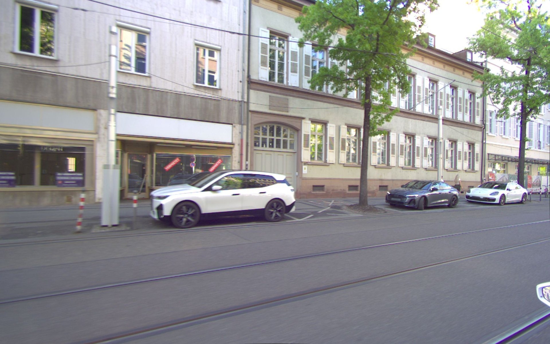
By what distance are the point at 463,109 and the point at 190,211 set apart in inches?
1043

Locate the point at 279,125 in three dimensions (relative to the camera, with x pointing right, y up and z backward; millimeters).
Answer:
(121, 2691, -16263)

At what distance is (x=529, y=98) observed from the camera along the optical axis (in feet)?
71.5

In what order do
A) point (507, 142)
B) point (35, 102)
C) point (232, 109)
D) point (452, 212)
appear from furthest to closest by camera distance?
point (507, 142) → point (232, 109) → point (452, 212) → point (35, 102)

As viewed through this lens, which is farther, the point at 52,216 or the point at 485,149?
the point at 485,149

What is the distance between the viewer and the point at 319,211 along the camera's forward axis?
1201 cm

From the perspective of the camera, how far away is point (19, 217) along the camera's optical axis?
8.69 metres

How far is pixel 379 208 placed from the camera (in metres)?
13.6

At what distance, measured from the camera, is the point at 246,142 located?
1481 centimetres

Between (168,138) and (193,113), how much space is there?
167cm

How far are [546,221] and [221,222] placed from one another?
38.0 ft

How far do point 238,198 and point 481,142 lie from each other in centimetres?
2772

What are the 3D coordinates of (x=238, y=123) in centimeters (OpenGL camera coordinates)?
(-202, 254, -1463)

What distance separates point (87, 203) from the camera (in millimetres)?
11441

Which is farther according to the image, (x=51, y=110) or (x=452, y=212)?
(x=452, y=212)

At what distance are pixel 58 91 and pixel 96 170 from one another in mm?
3222

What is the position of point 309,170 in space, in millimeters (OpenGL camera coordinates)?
(1974, 223, -16985)

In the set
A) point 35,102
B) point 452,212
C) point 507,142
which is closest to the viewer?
point 35,102

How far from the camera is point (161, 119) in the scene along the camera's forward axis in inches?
505

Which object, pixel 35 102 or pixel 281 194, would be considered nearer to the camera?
pixel 281 194

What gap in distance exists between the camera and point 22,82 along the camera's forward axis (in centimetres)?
1042

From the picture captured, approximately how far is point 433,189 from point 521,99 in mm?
12304

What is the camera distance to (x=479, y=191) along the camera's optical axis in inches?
709
